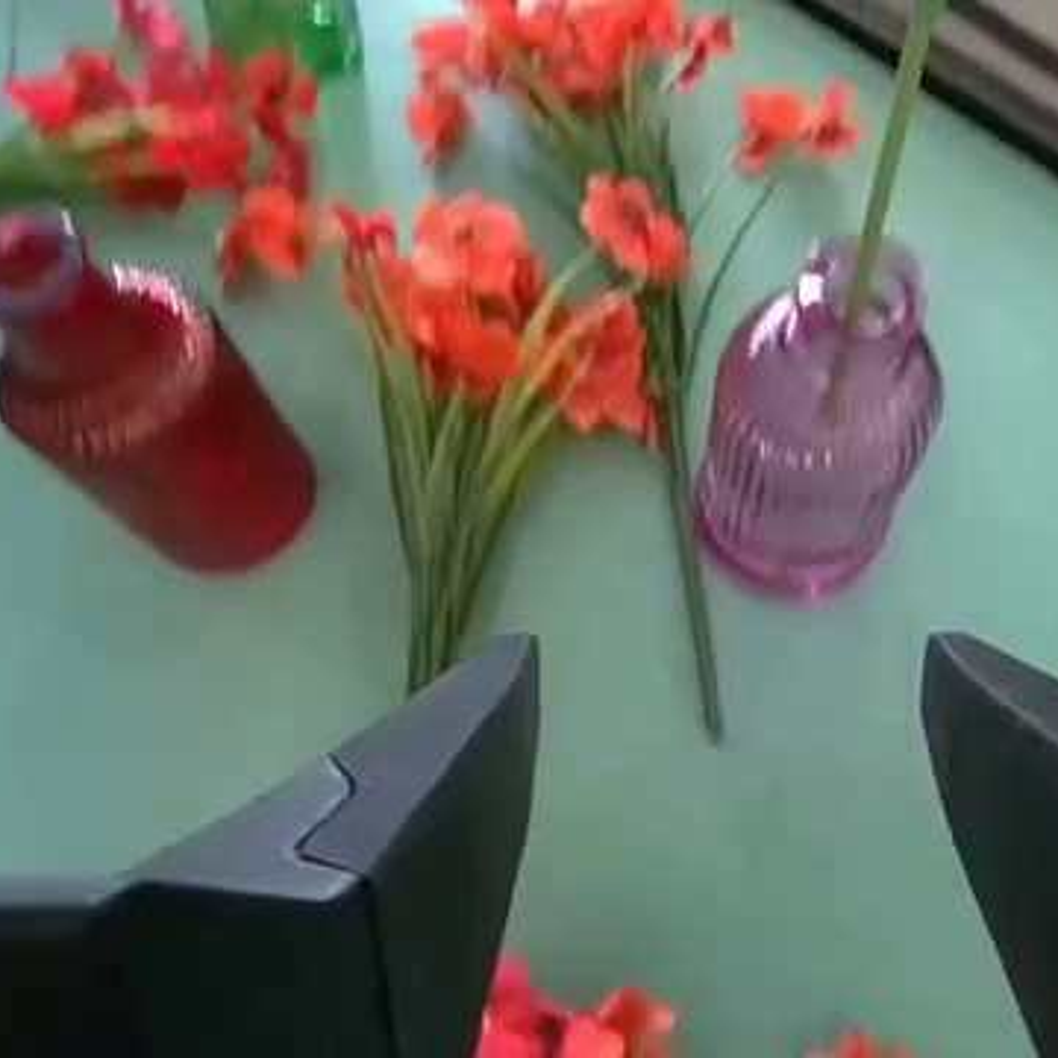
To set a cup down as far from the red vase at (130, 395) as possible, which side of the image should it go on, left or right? right
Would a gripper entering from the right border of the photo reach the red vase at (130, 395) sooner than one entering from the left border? no
